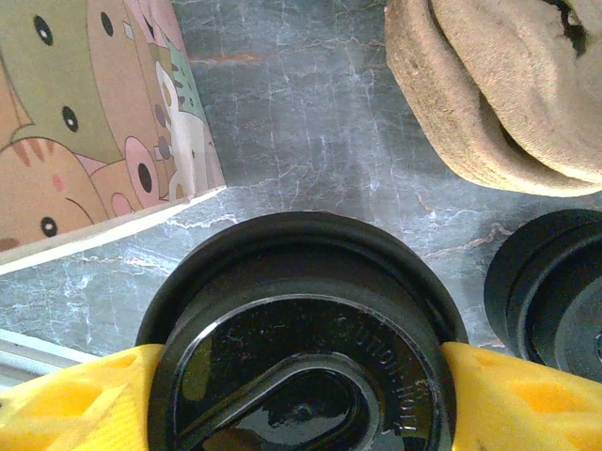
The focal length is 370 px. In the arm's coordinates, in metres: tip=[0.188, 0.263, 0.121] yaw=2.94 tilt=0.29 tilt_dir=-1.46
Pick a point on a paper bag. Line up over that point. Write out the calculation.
Paper bag: at (86, 113)
Going straight down, the gripper lands at: (306, 360)
Gap right in the picture ≈ -0.051 m
Gap up in the picture ≈ 0.061 m
Picture right, in the arm's axes = (cos(yaw), sin(yaw)) = (cos(2.94), sin(2.94)) = (-0.980, 0.200)
Picture up, in the arm's axes = (-sin(yaw), cos(yaw)) = (-0.200, -0.980)
Move = gap right · picture right + gap up · picture up = -0.051 · (-0.980, 0.200) + 0.061 · (-0.200, -0.980) = (0.038, -0.070) m
Goal = tip + move = (0.188, 0.263) + (0.038, -0.070) = (0.226, 0.193) m
Length of the move = √(0.038² + (-0.070)²) = 0.080 m
Lined up to begin with (within 0.02 m)? 0.080 ≥ 0.02, so no
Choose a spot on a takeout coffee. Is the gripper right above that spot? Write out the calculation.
Takeout coffee: at (301, 311)
Going straight down, the gripper lands at: (306, 360)
Gap right in the picture ≈ 0.000 m
Gap up in the picture ≈ 0.018 m
Picture right, in the arm's axes = (cos(yaw), sin(yaw)) = (cos(2.94), sin(2.94)) = (-0.980, 0.200)
Picture up, in the arm's axes = (-sin(yaw), cos(yaw)) = (-0.200, -0.980)
Move = gap right · picture right + gap up · picture up = 0.000 · (-0.980, 0.200) + 0.018 · (-0.200, -0.980) = (-0.004, -0.018) m
Goal = tip + move = (0.188, 0.263) + (-0.004, -0.018) = (0.184, 0.245) m
Length of the move = √((-0.004)² + (-0.018)²) = 0.018 m
Lined up (within 0.02 m)? 0.018 < 0.02, so yes
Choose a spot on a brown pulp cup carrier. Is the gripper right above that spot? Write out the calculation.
Brown pulp cup carrier: at (499, 85)
Going straight down, the gripper lands at: (306, 360)
Gap right in the picture ≈ 0.051 m
Gap up in the picture ≈ 0.070 m
Picture right, in the arm's axes = (cos(yaw), sin(yaw)) = (cos(2.94), sin(2.94)) = (-0.980, 0.200)
Picture up, in the arm's axes = (-sin(yaw), cos(yaw)) = (-0.200, -0.980)
Move = gap right · picture right + gap up · picture up = 0.051 · (-0.980, 0.200) + 0.070 · (-0.200, -0.980) = (-0.064, -0.058) m
Goal = tip + move = (0.188, 0.263) + (-0.064, -0.058) = (0.124, 0.205) m
Length of the move = √((-0.064)² + (-0.058)²) = 0.086 m
Lined up (within 0.02 m)? 0.086 ≥ 0.02, so no
